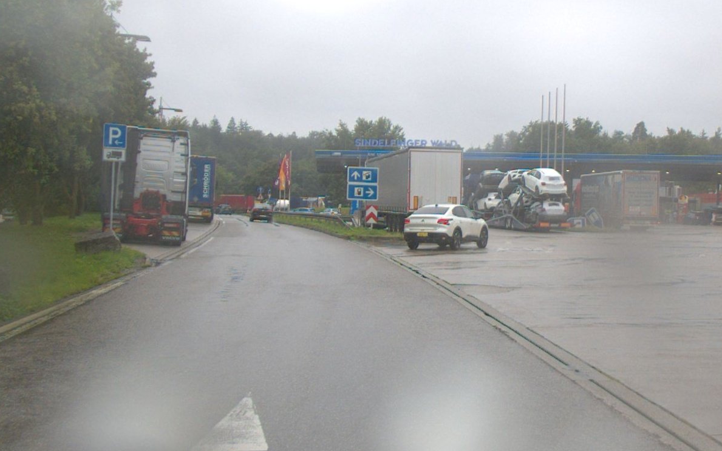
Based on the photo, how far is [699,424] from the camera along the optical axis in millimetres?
6996

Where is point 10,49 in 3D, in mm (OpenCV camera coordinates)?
(-6770, -3267, 19572)

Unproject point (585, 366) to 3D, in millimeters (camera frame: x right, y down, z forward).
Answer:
(2197, 1321, 9487)

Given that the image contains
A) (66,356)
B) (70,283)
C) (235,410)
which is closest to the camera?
(235,410)

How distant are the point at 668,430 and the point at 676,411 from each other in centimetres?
49

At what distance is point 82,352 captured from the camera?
10.4 meters

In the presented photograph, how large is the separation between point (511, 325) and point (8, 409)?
7068 mm

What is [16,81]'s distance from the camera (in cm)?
1961

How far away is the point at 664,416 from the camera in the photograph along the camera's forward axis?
7.25m

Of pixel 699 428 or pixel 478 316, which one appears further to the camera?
pixel 478 316

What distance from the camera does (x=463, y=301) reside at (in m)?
15.9

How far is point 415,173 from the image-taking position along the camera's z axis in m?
44.9

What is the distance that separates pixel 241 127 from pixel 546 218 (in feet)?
66.0

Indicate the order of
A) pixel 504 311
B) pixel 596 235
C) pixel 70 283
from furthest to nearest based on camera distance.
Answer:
pixel 596 235
pixel 70 283
pixel 504 311

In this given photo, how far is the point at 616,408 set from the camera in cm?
756

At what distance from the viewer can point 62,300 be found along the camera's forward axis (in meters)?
15.6

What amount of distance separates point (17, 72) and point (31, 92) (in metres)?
0.46

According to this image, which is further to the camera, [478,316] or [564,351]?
[478,316]

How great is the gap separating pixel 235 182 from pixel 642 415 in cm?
5684

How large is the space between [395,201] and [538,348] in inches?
1349

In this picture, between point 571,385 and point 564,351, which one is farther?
point 564,351

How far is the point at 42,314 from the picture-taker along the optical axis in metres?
13.8

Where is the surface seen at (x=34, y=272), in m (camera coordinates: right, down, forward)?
(-6.09, 0.84, 18.97)
